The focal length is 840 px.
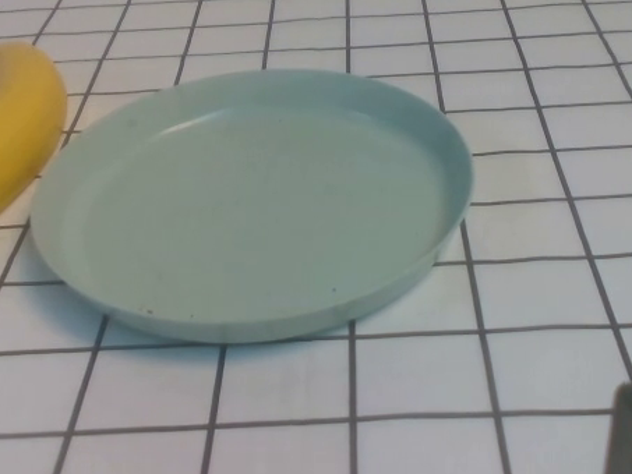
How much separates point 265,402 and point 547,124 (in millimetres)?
237

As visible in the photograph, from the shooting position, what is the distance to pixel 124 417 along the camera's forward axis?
0.306m

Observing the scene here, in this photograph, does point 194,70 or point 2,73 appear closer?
point 2,73

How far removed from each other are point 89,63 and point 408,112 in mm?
225

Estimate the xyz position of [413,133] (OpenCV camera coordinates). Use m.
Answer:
(0.050, -0.053, 0.436)

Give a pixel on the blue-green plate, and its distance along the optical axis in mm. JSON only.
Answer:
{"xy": [247, 205], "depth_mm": 404}

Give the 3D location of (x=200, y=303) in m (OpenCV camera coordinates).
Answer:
(-0.048, 0.027, 0.350)

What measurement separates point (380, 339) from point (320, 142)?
0.148 metres

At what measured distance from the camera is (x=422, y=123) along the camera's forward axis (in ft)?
1.423

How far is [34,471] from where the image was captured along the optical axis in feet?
0.950

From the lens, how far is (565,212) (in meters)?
0.387

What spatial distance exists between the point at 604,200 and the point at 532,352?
112mm

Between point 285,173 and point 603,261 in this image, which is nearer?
point 603,261

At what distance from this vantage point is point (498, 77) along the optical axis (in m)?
0.501

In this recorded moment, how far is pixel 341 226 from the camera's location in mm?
386

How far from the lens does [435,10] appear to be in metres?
0.587

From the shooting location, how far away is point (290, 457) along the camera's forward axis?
0.284 metres

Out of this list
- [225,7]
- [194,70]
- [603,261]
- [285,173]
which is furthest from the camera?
[225,7]
